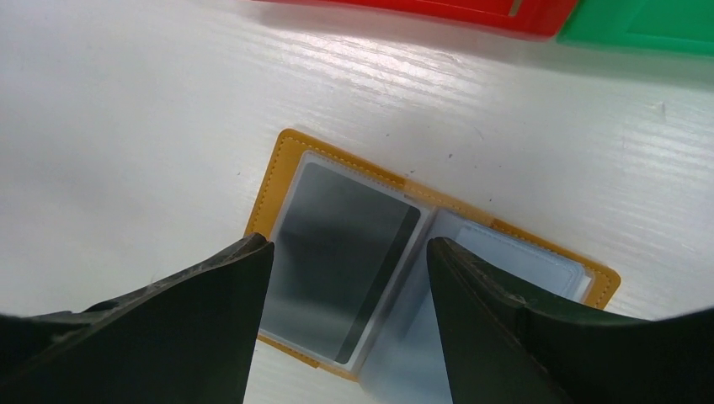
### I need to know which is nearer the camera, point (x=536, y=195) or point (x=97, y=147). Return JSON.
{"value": "point (x=536, y=195)"}

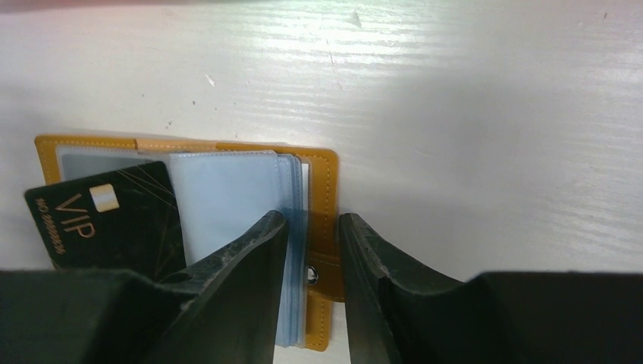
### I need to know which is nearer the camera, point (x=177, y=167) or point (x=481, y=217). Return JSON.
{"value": "point (x=481, y=217)"}

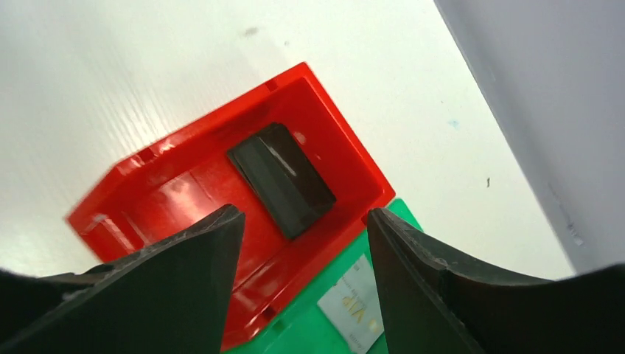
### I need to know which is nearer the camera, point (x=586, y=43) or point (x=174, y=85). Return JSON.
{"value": "point (x=174, y=85)"}

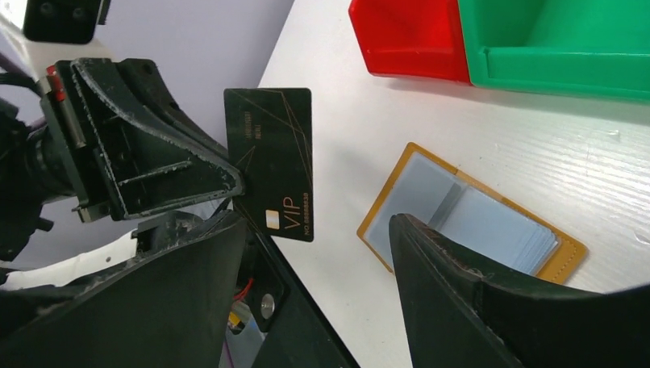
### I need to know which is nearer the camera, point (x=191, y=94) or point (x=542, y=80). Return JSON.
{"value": "point (x=542, y=80)"}

